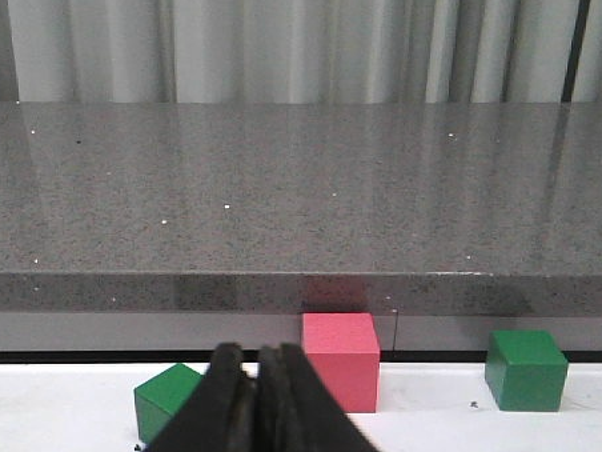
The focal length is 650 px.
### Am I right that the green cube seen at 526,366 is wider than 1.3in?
Yes

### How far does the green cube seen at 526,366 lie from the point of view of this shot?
~20.6in

